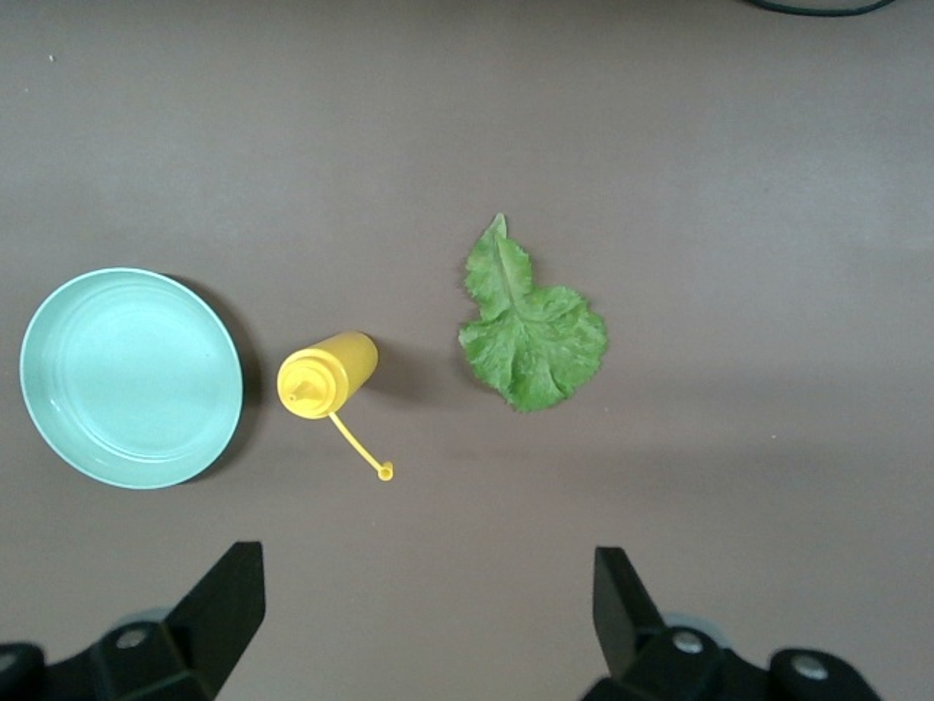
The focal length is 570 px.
Find the depth of the lettuce.
a. 49.6 centimetres
b. 35.2 centimetres
a
am i left of the lettuce
a. No
b. Yes
b
Should the arm shift up or down, in the image from its camera, to be aimed at the lettuce?
a. down
b. up
b
